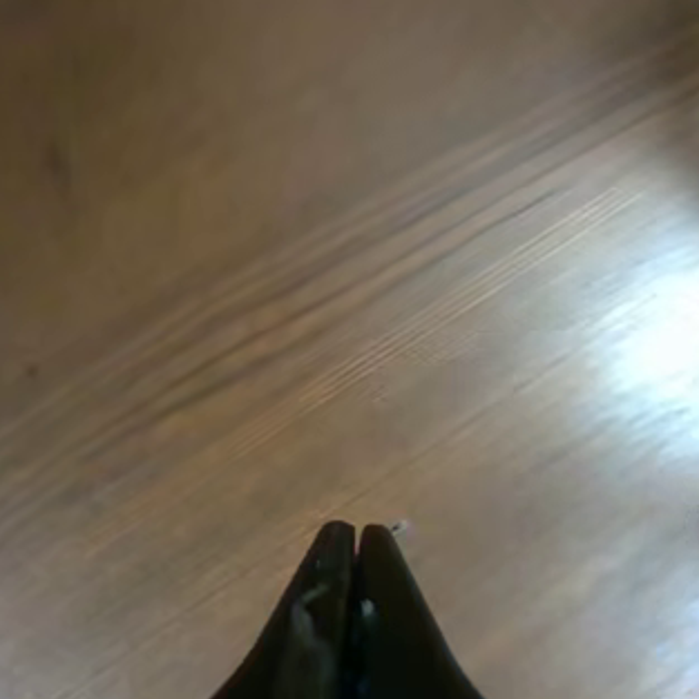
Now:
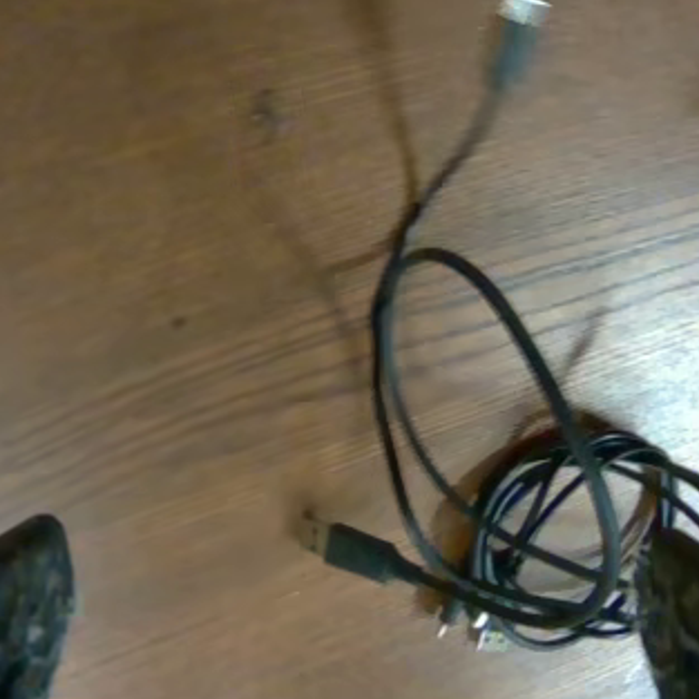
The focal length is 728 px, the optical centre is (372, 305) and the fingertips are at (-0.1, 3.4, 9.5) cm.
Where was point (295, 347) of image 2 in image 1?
[151, 364]
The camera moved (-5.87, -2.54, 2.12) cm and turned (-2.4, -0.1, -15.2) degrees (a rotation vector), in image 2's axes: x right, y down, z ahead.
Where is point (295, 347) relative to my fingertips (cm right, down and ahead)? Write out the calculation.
Match in image 1: (151, 364)
Lens distortion: small
Corrected for the turn = (151, 364) rotated by (2.4, 0.1, 15.2) degrees = (149, 274)
Disparity in x = 149 − 295 = -146 px
Pixels from centre = 149 − 372 = -223 px
Depth = (focal length × move right − pixels from centre × move ahead) ÷ disparity = (728 × (-5.87) − (-223) × 2.12) ÷ (-146) = (-4273.36 − (-472.76)) ÷ (-146) = -3800.6 ÷ (-146) = 26.0 cm
Right of the camera = (x − centre x) × depth ÷ focal length = (295 − 372) × 26.0 ÷ 728 = -2.8 cm
Down from the camera = (y − centre y) × depth ÷ focal length = (347 − 305) × 26.0 ÷ 728 = 1.5 cm
Offset = (right, down, depth) − fingertips = (-2.8, 1.5, 26.0) − (-0.1, 3.4, 9.5) = (-2.7, -1.9, 16.5) cm
Would closing now pinch that exact spot? no
